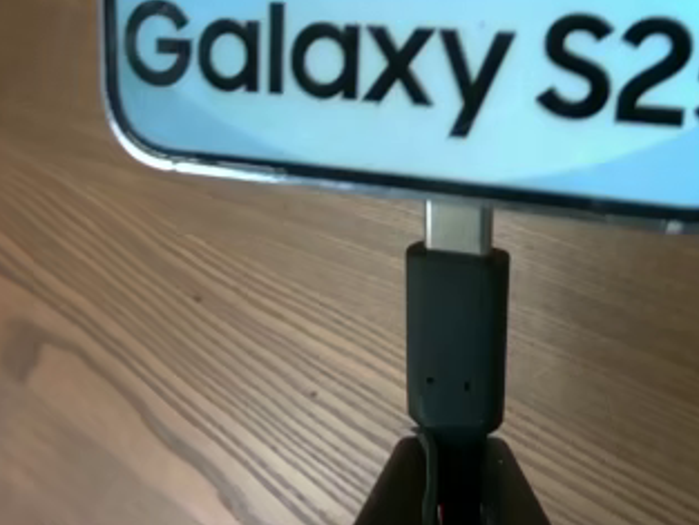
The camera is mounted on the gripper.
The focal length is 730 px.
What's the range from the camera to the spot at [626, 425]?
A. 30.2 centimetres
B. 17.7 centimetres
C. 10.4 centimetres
A
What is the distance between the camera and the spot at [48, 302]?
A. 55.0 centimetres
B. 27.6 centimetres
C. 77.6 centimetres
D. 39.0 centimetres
A
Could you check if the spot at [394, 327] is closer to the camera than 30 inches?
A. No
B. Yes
B
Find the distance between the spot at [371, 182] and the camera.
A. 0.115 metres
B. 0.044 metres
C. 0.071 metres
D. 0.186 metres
C
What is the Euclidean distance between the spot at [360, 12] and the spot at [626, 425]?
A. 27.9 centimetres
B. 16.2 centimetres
A
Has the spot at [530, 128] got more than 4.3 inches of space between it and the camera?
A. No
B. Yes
A
